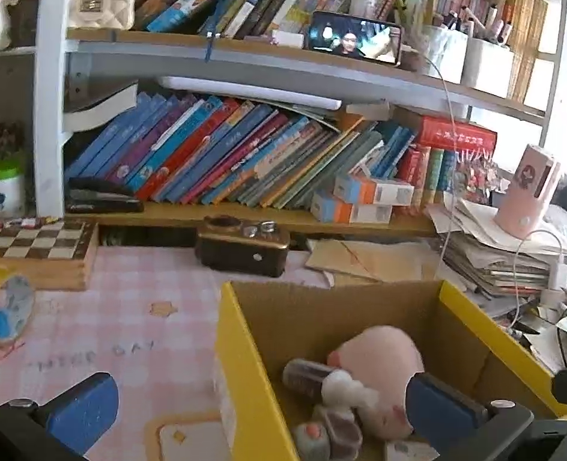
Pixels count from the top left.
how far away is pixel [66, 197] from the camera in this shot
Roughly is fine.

67 centimeters

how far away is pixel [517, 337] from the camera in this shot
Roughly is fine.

58 centimeters

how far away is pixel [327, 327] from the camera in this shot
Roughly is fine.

42 centimeters

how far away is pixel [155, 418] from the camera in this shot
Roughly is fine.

36 centimeters

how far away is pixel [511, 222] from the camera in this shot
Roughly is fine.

75 centimeters

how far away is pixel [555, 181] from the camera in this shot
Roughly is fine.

70 centimeters

